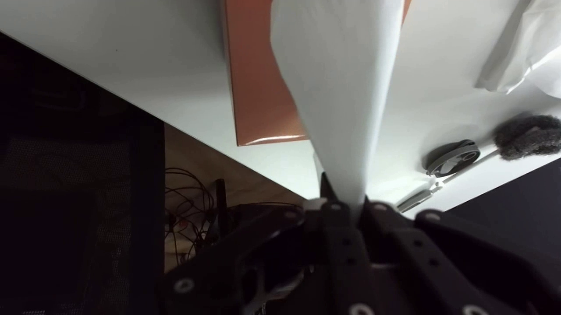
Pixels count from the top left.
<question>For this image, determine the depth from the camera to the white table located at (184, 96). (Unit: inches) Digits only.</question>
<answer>14.6</answer>
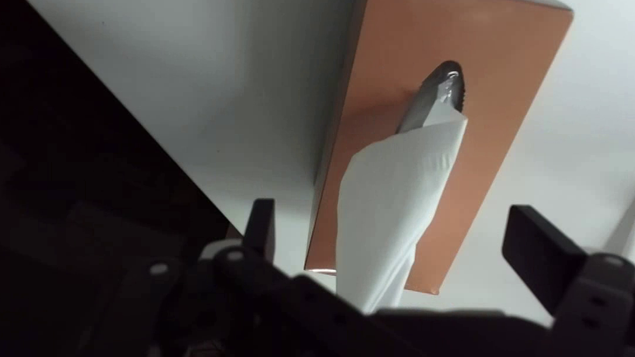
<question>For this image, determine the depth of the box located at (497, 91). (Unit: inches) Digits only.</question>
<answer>10.2</answer>
